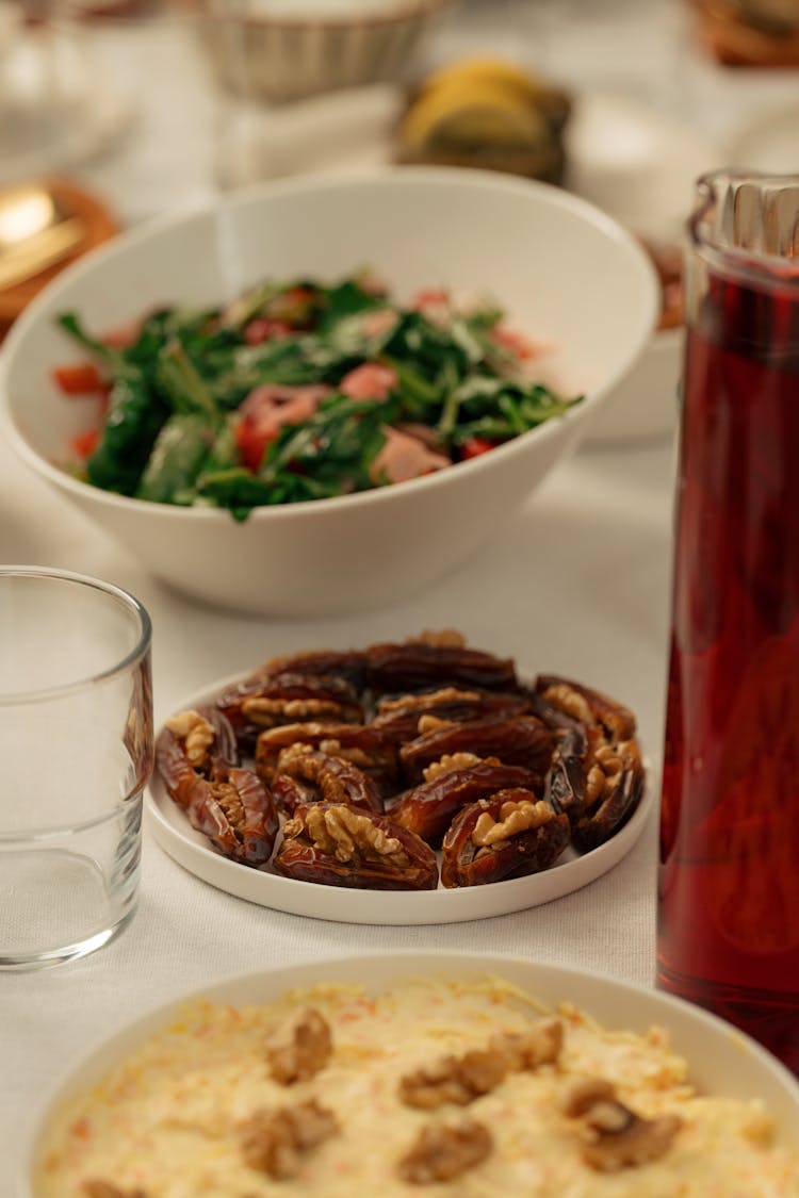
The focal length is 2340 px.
How far are the white round plate at (x=375, y=901) and the salad greens in bowl at (x=300, y=394) from each other? (in inches) Format: JSON

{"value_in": 10.4}

Measured from the camera, is the walnut piece at (x=617, y=1129) farther than the white round plate at (x=375, y=901)? Format: JSON

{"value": false}

Now find how far the spot at pixel (x=251, y=158) is from the spot at pixel (x=394, y=684). (in inches) Format: JSON

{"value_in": 21.1}

Tell me the distance between the camera and the salad greens in bowl at (x=300, y=394). (in inches) Format: JSON

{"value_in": 34.1}

what depth is the stuffed date at (x=354, y=851) at
(in inches) Format: JSON

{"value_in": 26.1}

